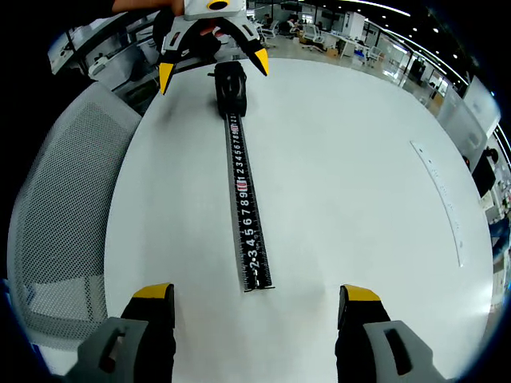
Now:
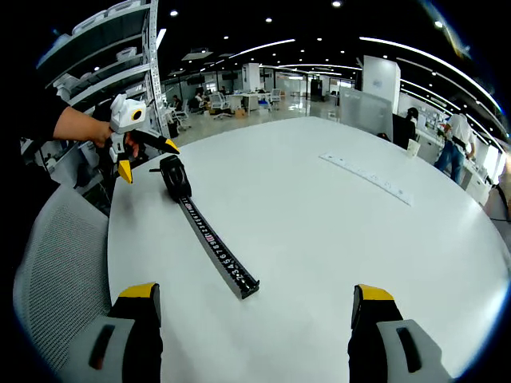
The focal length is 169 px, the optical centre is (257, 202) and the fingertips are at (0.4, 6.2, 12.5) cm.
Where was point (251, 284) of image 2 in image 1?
[263, 282]
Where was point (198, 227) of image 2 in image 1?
[234, 162]
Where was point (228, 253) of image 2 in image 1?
[256, 220]
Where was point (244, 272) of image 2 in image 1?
[263, 260]
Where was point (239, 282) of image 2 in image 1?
[249, 272]
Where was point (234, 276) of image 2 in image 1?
[248, 260]
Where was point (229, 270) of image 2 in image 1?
[245, 249]
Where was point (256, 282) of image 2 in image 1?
[269, 283]
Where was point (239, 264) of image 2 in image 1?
[262, 245]
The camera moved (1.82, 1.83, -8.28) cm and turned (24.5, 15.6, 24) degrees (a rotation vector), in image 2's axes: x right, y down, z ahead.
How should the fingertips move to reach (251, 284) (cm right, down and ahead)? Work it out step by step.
Match in image 1: (263, 282)
Lens distortion: small
With the camera's turn undone = (263, 282) rotated by (-24.5, -15.6, -24) degrees = (275, 396)
Shift in y = 396 - 284 = 112 px
Pixels from centre = 396 - 202 = 194 px
Depth = (focal length * move down - pixels from centre * move ahead) / shift = (169 * 1.83 - 194 * (-8.28)) / 112 = (309.27 - (-1606.32)) / 112 = 1915.59 / 112 = 17.1 cm
Right of the camera: about -0.6 cm
Down from the camera: about 9.0 cm
Offset = (right, down, depth) - fingertips = (-0.6, 9.0, 17.1) - (0.4, 6.2, 12.5) = (-1.0, 2.8, 4.6) cm
Would closing now pinch that exact spot? no
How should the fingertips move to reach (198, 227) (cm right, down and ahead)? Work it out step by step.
Match in image 1: (234, 162)
Lens distortion: small
With the camera's turn undone = (234, 162) rotated by (-24.5, -15.6, -24) degrees = (184, 258)
Shift in y = 258 - 227 = 31 px
Pixels from centre = 258 - 202 = 56 px
Depth = (focal length * move down - pixels from centre * move ahead) / shift = (169 * 1.83 - 56 * (-8.28)) / 31 = (309.27 - (-463.68)) / 31 = 772.95 / 31 = 24.9 cm
Right of the camera: about -9.1 cm
Down from the camera: about 3.7 cm
Offset = (right, down, depth) - fingertips = (-9.1, 3.7, 24.9) - (0.4, 6.2, 12.5) = (-9.5, -2.5, 12.4) cm
Would closing now pinch that exact spot? no
